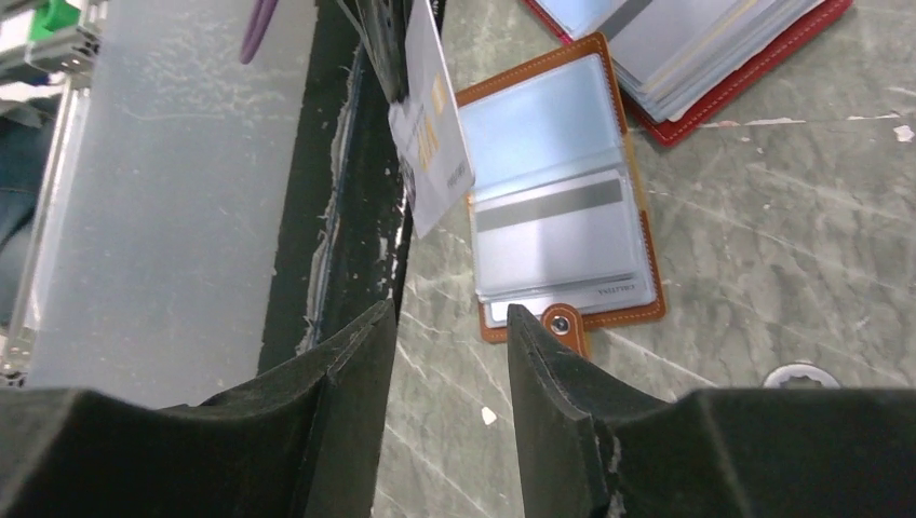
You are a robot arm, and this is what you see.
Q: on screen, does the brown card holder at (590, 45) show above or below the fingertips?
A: above
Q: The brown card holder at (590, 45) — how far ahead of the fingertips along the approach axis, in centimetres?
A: 16.9 centimetres
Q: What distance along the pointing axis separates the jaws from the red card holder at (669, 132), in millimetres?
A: 127 millimetres
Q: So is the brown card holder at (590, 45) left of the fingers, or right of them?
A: right
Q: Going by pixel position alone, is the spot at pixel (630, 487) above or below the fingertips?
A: below
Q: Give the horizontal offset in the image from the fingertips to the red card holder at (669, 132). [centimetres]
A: 11.2 centimetres right
